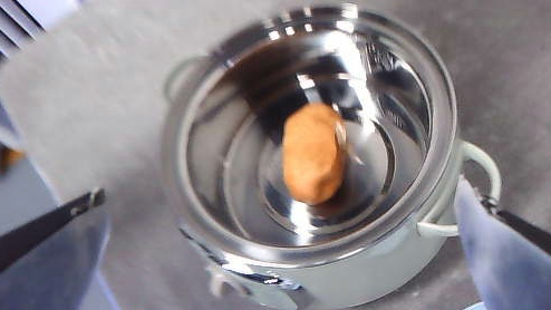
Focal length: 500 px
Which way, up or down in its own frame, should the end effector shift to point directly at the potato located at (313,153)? It's down.
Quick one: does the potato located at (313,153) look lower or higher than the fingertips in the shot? The potato located at (313,153) is higher in the shot.
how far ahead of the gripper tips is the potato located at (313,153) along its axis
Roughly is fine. Around 26 centimeters forward.
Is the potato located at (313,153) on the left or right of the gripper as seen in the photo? right
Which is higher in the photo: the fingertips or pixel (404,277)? In the photo, the fingertips appear higher than pixel (404,277).
